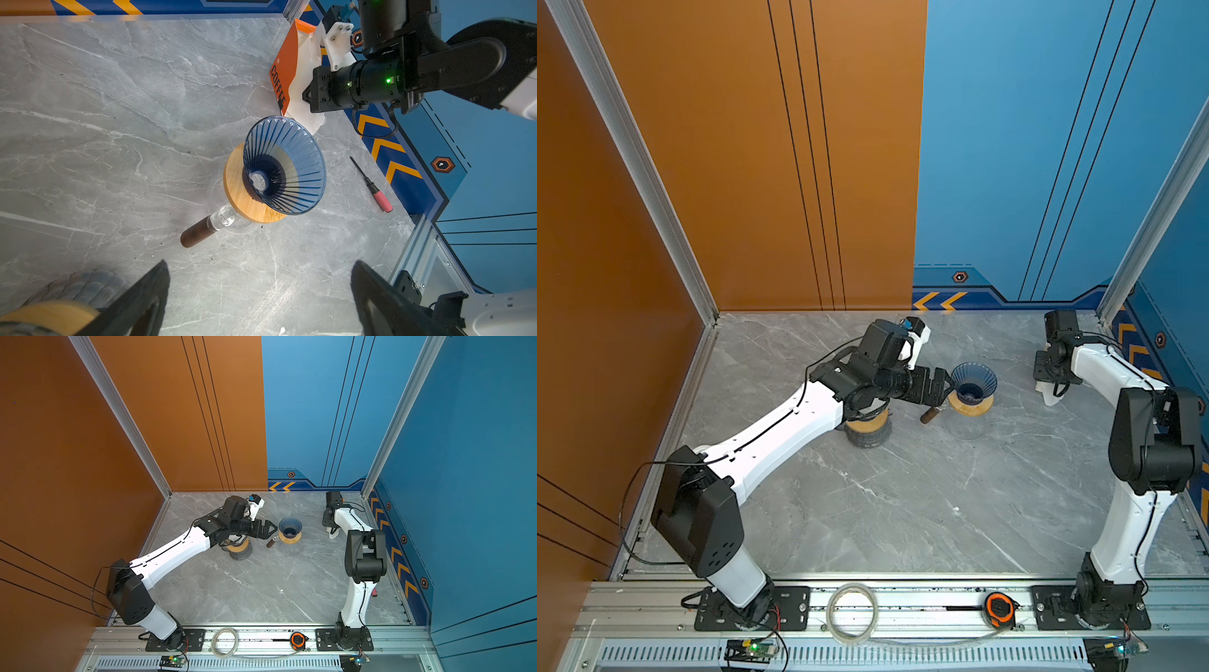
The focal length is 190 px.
> How far should you strafe to line up with the dripper near (286, 162) in inches? Format: JSON Use signs: + is right.
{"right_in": 1.3}
> Approach-axis distance from fingertips to the dripper near (286, 162), please. Use inches. Format: JSON
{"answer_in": 5.8}
